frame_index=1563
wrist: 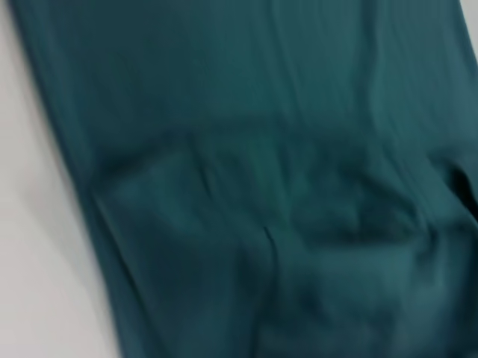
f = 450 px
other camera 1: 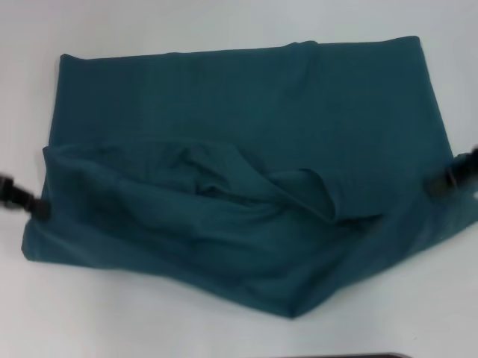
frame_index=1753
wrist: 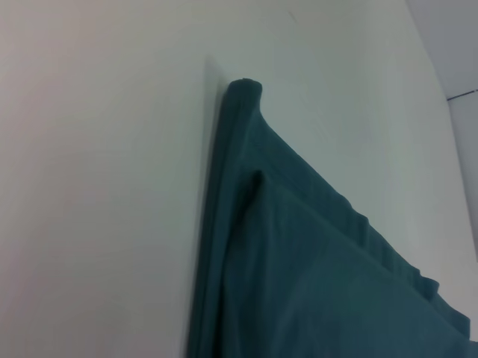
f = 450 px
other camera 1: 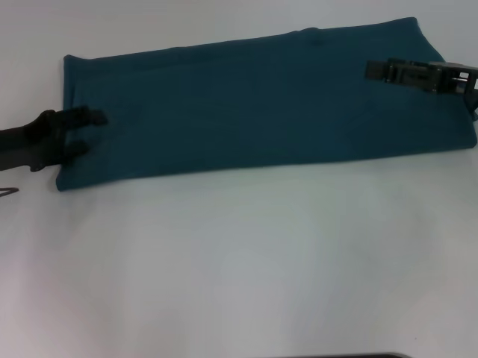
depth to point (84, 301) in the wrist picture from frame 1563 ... 8 in
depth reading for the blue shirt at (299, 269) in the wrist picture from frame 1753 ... 10 in
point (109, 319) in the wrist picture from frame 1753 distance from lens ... 6 in
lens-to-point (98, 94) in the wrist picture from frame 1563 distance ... 9 in
